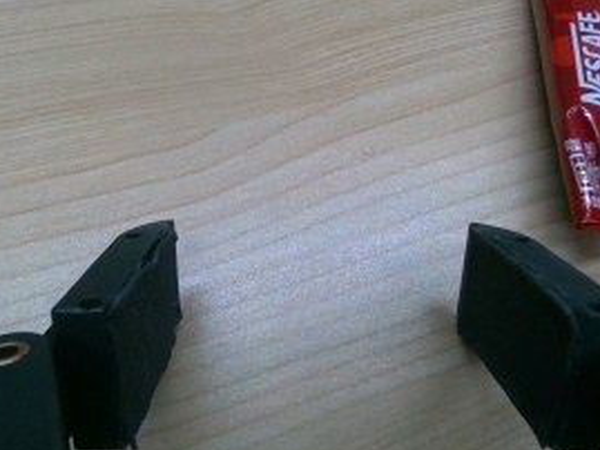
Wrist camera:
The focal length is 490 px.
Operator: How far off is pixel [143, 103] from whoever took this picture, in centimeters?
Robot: Estimated at 13.8 cm.
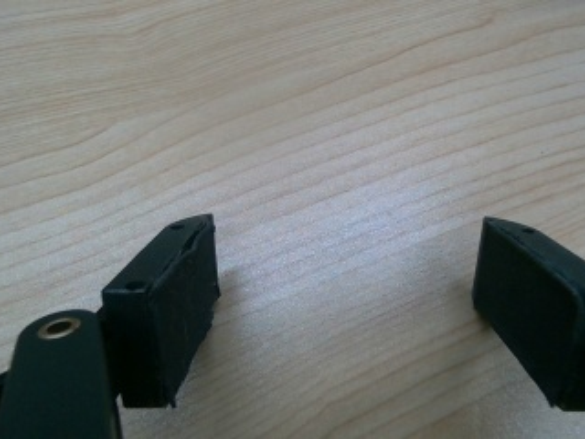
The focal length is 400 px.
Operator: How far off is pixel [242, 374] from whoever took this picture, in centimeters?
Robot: Estimated at 9.7 cm.
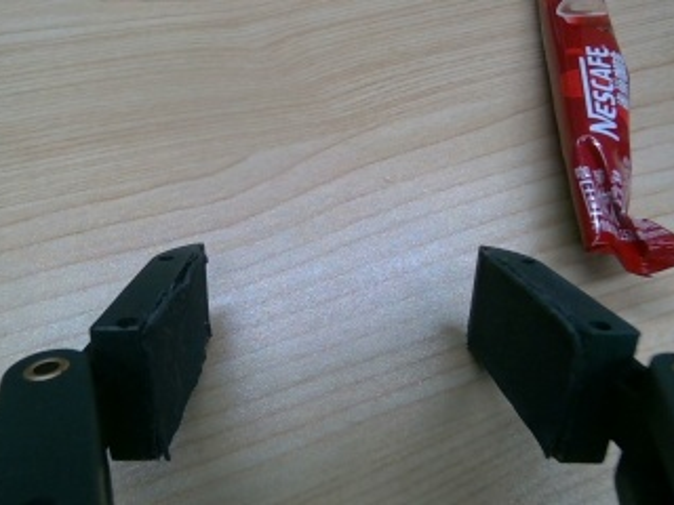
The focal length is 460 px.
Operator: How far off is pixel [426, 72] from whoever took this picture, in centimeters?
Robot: Estimated at 15.8 cm.
